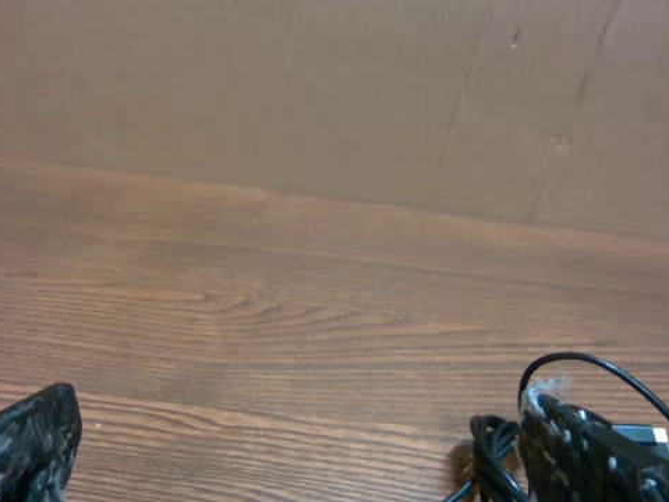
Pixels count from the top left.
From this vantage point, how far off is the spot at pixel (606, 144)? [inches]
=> 23.8 in
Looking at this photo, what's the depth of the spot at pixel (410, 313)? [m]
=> 0.422 m
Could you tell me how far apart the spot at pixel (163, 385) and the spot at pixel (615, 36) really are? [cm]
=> 60.9 cm
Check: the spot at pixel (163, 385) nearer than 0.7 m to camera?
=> Yes
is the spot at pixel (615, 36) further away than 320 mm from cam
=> Yes
